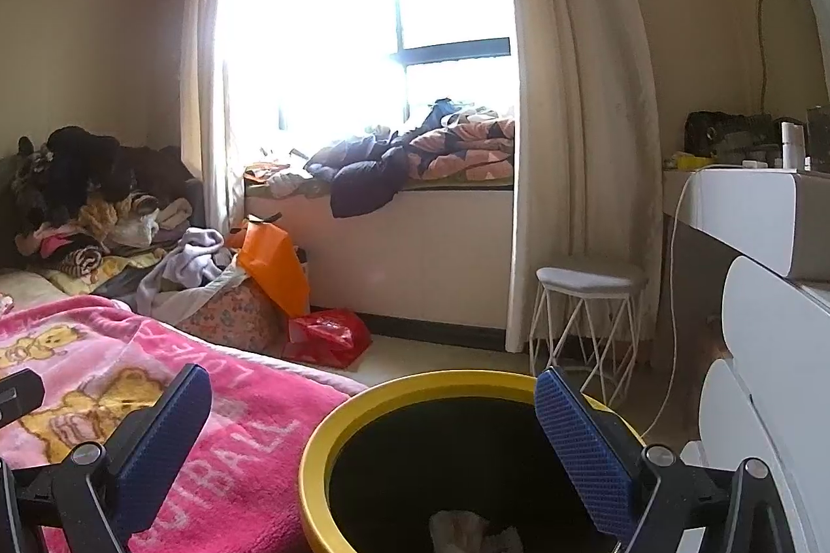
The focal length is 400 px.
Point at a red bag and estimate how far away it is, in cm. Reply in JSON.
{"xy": [327, 337], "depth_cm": 156.6}
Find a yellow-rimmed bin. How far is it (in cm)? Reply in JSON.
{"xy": [325, 536], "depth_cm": 19.0}
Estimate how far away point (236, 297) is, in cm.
152.7
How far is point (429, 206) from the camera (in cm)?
155.4
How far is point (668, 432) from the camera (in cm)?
84.6
